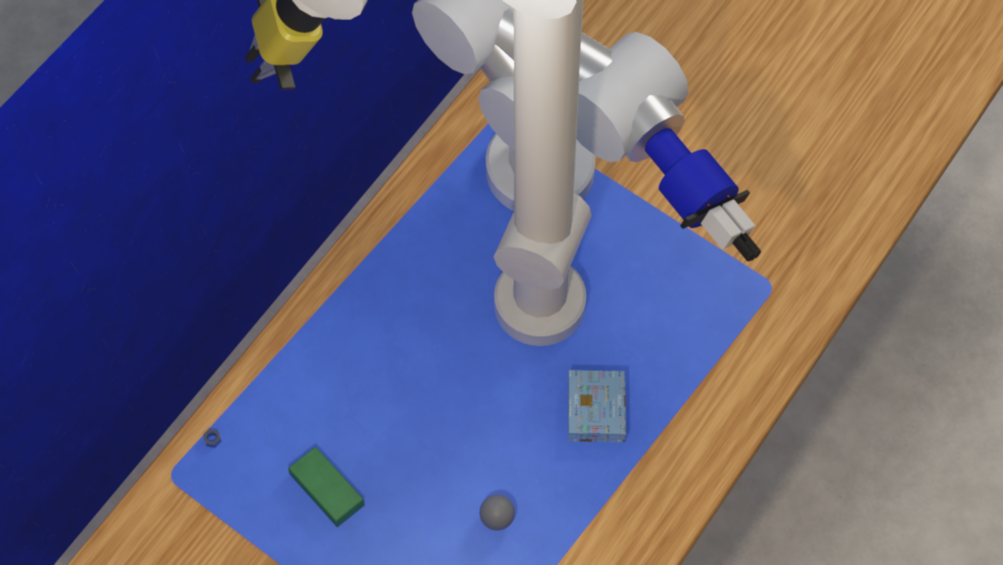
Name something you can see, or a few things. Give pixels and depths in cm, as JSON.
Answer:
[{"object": "block", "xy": [326, 487], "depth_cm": 226.7}, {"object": "nut", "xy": [210, 434], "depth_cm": 231.8}]

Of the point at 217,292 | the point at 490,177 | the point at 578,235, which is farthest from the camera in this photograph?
the point at 217,292

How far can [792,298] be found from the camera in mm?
2419

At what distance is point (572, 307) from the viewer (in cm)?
237.1

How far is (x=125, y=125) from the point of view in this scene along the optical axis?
7.901 ft

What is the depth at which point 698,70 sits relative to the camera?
258.7 cm

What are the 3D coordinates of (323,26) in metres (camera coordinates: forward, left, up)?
(2.764, 0.261, 0.376)

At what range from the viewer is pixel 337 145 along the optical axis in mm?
3041

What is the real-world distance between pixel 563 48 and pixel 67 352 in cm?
104.1

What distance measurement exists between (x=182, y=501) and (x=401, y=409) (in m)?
0.290

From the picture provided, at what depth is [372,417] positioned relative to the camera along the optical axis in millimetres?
2336

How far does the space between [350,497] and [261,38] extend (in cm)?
56.2

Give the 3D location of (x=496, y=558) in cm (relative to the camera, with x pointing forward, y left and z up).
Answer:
(225.0, 0.6, -32.9)

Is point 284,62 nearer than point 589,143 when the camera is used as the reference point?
Yes

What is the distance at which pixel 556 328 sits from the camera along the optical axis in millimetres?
2356

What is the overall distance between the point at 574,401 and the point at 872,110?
0.611 metres

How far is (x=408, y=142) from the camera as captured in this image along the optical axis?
130.26 inches
